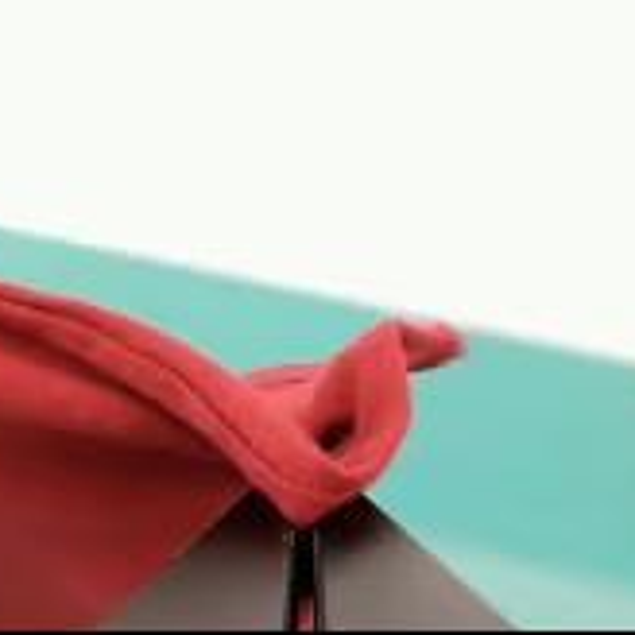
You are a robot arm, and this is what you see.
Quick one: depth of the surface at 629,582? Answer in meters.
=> 0.761 meters
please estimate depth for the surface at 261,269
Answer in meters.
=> 0.941 meters
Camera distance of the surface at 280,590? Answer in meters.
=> 0.112 meters
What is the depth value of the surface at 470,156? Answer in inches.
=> 34.1 inches
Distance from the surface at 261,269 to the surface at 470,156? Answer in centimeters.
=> 24.1 centimeters
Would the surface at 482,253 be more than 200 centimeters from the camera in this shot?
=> No
